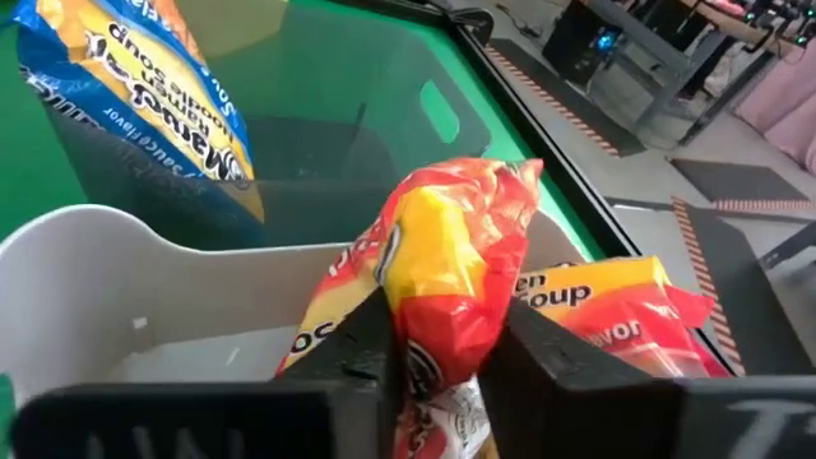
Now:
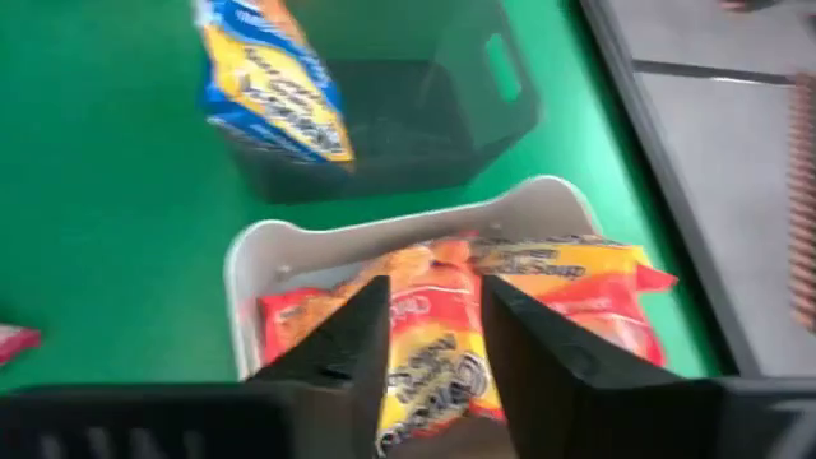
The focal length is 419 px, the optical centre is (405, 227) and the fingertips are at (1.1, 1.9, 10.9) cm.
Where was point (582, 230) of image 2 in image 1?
[573, 258]
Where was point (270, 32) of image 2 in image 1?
[151, 17]
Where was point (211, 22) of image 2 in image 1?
out of view
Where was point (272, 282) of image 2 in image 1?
[116, 350]
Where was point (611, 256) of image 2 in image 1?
[623, 271]
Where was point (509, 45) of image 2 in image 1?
[444, 85]
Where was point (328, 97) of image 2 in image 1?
[230, 125]
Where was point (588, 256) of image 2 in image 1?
[591, 275]
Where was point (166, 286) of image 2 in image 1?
out of view
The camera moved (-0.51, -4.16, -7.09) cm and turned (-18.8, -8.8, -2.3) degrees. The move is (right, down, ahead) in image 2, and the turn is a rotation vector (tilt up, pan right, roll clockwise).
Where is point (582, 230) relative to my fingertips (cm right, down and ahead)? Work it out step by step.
Match in image 1: (573, 258)
Lens distortion: small
With the camera's turn undone = (573, 258) rotated by (18.8, 8.8, 2.3) degrees = (661, 124)
Parallax in y = 124 - 230 = -106 px
Pixels from centre = 124 - 227 = -103 px
Depth = (focal length · move down - pixels from centre · move ahead) / parallax = (419 · (-4.16) - (-103) · (-7.09)) / (-106) = (-1743.04 - 730.27) / (-106) = -2473.31 / (-106) = 23.3 cm
Right of the camera = (x - centre x) · depth / focal length = (582 - 405) · 23.3 / 419 = 9.8 cm
Down from the camera = (y - centre y) · depth / focal length = (230 - 227) · 23.3 / 419 = 0.2 cm
From the fingertips = (right, down, depth) - fingertips = (9.8, 0.2, 23.3) - (1.1, 1.9, 10.9) = (8.7, -1.7, 12.4) cm
If I closed now, would that point be between the fingertips? no
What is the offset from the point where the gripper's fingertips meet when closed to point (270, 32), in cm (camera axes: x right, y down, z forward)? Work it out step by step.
Match in image 1: (151, 17)
Lens distortion: small
With the camera's turn undone = (151, 17) rotated by (18.8, 8.8, 2.3) degrees = (193, -178)
Parallax in y = -178 - 32 = -210 px
Pixels from centre = -178 - 227 = -405 px
Depth = (focal length · move down - pixels from centre · move ahead) / parallax = (419 · (-4.16) - (-405) · (-7.09)) / (-210) = (-1743.04 - 2871.45) / (-210) = -4614.49 / (-210) = 22.0 cm
Right of the camera ≈ -7.1 cm
Down from the camera ≈ -10.4 cm
From the fingertips = (right, down, depth) - fingertips = (-7.1, -10.4, 22.0) - (1.1, 1.9, 10.9) = (-8.2, -12.3, 11.1) cm
If I closed now, would that point be between the fingertips? no
